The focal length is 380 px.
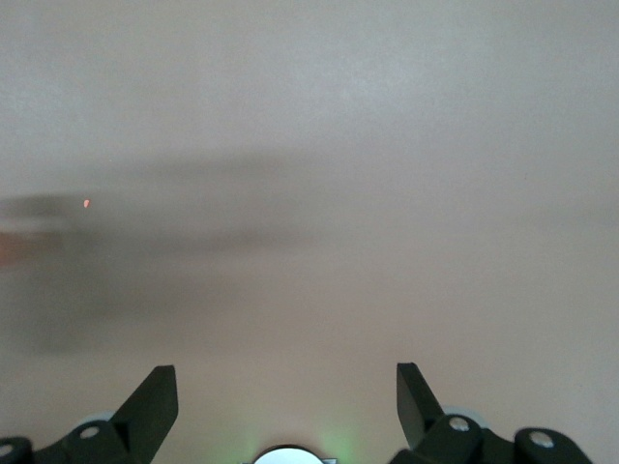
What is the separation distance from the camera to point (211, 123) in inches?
20.56

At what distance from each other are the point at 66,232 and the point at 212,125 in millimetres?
280

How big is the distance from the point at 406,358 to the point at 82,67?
0.663 m

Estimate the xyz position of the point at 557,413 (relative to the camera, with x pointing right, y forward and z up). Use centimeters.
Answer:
(46.1, 69.5, -33.7)

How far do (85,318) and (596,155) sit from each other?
0.835 metres

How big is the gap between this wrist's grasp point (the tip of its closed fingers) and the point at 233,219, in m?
0.423

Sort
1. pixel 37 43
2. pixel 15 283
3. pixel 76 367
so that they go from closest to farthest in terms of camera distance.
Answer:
pixel 37 43 → pixel 15 283 → pixel 76 367

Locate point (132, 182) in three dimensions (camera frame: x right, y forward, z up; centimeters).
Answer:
(-26.2, 54.3, 7.5)

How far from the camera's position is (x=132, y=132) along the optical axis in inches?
20.57

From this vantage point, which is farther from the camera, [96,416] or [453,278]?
[96,416]

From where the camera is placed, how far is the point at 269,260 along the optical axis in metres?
0.586

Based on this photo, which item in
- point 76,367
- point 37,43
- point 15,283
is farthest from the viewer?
point 76,367

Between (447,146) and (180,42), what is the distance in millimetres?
395

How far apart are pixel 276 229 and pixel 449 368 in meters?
0.395

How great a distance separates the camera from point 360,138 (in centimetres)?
53.5

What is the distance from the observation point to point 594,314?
0.634 metres

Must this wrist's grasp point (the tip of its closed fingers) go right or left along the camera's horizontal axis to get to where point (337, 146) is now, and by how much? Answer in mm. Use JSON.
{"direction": "right", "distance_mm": 47}

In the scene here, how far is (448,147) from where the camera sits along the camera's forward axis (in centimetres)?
54.3

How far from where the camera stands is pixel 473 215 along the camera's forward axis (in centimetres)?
57.4

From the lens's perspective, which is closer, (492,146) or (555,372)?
(492,146)

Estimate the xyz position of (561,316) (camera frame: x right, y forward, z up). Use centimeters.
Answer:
(42.6, 63.3, -14.2)

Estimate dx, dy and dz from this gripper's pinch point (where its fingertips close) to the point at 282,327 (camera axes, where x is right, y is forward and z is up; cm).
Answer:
(-3.8, 45.9, -9.6)

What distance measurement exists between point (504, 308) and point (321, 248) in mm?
328

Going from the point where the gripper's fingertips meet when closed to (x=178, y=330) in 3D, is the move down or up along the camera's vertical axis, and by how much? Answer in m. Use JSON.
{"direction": "down", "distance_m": 0.101}

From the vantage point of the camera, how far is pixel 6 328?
607mm

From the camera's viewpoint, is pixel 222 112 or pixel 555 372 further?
pixel 555 372

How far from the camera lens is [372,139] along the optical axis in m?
0.536
